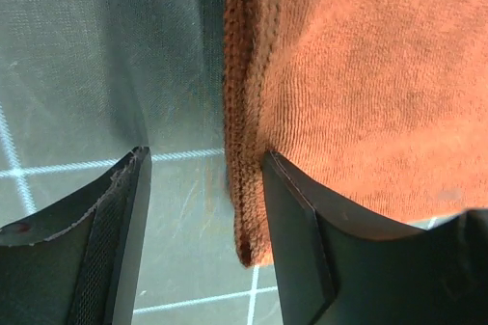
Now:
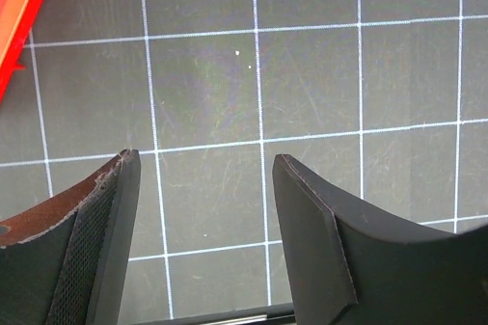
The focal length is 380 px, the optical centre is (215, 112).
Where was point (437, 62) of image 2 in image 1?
out of view
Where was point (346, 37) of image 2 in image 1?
out of view
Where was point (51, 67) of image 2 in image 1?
out of view
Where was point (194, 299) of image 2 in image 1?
out of view
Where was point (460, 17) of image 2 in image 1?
out of view
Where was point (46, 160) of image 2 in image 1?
out of view
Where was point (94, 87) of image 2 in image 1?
out of view
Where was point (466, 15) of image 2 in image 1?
out of view
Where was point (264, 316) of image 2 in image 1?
out of view
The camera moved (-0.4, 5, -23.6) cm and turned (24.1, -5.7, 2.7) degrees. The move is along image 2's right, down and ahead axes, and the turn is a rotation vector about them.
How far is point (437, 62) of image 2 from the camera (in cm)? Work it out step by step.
Match in image 1: out of view, so can't triangulate
Depth ≈ 38.7 cm
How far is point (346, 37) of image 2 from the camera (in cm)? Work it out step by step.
Match in image 1: out of view, so can't triangulate
Depth ≈ 37.4 cm
